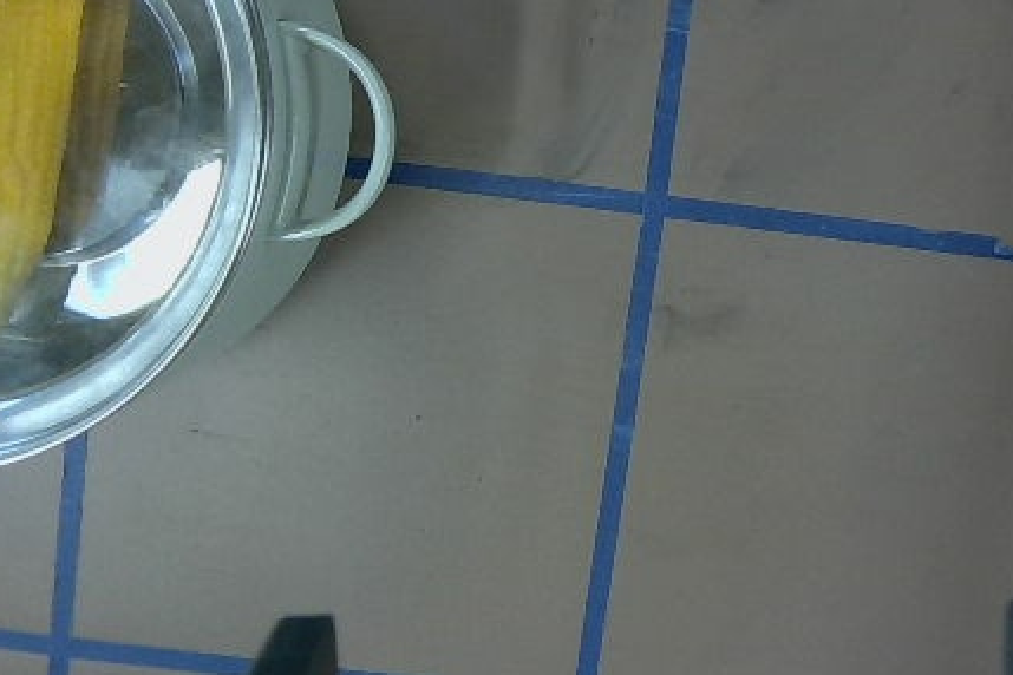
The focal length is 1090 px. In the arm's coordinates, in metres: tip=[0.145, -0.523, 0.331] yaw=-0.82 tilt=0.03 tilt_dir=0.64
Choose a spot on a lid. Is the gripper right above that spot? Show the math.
Lid: at (43, 83)
Spot straight below the gripper: (609, 310)
Gap right in the image ≈ -0.196 m
Gap up in the image ≈ 0.098 m
Image right, in the arm's axes = (cos(yaw), sin(yaw)) = (cos(-0.82), sin(-0.82)) = (0.682, -0.731)
Image up, in the arm's axes = (-sin(yaw), cos(yaw)) = (0.731, 0.682)
Move = gap right * image right + gap up * image up = -0.196 * (0.682, -0.731) + 0.098 * (0.731, 0.682) = (-0.062, 0.210) m
New position = tip + move = (0.145, -0.523) + (-0.062, 0.210) = (0.083, -0.313) m
Distance to move = sqrt((-0.062)^2 + 0.210^2) = 0.219 m
Lined up (within 0.02 m)? 0.219 >= 0.02, so no
